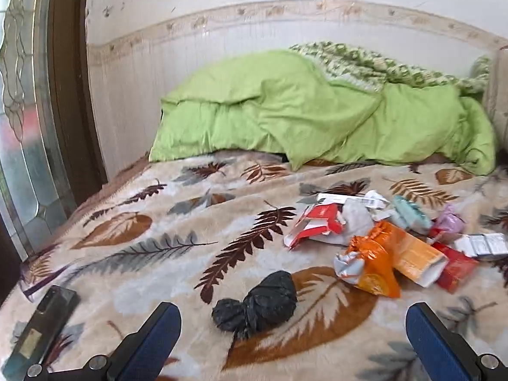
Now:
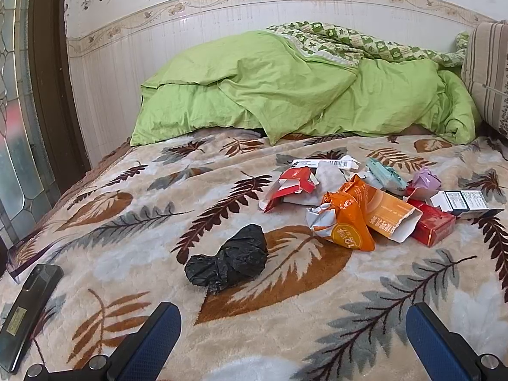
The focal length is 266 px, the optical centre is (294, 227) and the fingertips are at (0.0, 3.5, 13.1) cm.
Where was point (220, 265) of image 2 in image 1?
[249, 314]
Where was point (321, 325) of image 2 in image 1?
[348, 376]
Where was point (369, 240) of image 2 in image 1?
[395, 287]
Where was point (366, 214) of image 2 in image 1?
[393, 257]
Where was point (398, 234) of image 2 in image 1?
[423, 279]
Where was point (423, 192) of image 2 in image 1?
[447, 234]
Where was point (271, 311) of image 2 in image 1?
[299, 360]
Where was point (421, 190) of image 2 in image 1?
[446, 232]
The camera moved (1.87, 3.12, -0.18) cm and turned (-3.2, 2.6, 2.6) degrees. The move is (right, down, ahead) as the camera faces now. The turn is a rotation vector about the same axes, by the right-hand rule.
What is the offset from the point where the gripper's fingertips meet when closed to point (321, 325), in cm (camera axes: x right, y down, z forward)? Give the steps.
Match in image 1: (348, 376)
Lens distortion: too large to triangulate
Depth by eye ≈ 19.9 cm
Right of the camera ≈ 2.1 cm
Down from the camera ≈ 7.8 cm
Offset = (right, down, depth) − fingertips = (2.1, 7.8, 19.9) − (0.0, 3.5, 13.1) = (2.1, 4.3, 6.8) cm
Between the fingers? no
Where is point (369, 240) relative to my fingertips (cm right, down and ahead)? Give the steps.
Match in image 1: (395, 287)
Lens distortion: too large to triangulate
Depth by eye ≈ 27.0 cm
Right of the camera ≈ 7.9 cm
Down from the camera ≈ 1.4 cm
Offset = (right, down, depth) − fingertips = (7.9, 1.4, 27.0) − (0.0, 3.5, 13.1) = (7.9, -2.1, 13.9) cm
Between the fingers? no
